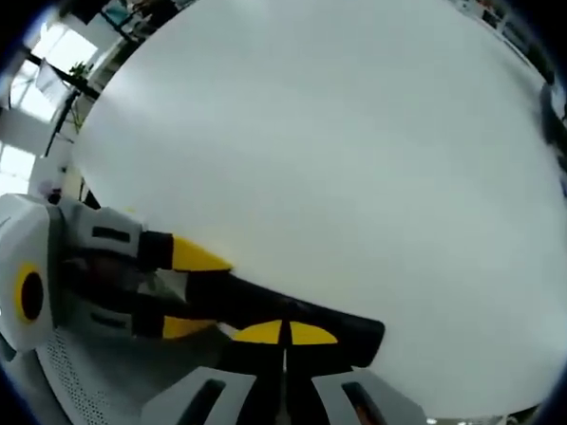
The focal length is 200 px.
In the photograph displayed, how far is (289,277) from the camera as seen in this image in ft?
0.458

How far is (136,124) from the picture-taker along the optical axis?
229 millimetres

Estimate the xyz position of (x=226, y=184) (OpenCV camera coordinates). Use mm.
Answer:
(-48, -24, 166)

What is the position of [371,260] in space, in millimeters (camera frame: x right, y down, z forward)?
(63, 33, 130)

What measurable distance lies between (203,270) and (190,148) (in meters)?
0.128

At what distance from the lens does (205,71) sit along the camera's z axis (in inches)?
8.41

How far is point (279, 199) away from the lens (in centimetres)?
15.3

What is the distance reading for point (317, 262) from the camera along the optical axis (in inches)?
5.43

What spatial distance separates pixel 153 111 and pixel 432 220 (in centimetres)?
35.6

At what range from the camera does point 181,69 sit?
0.766 feet

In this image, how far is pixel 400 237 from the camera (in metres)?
0.128

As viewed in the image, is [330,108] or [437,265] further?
[330,108]

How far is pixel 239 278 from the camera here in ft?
0.470

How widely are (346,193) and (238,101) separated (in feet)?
0.474

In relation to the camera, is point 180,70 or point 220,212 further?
point 180,70

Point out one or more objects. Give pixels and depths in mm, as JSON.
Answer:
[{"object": "remote", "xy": [349, 329], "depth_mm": 109}]

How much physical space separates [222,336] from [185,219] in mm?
108
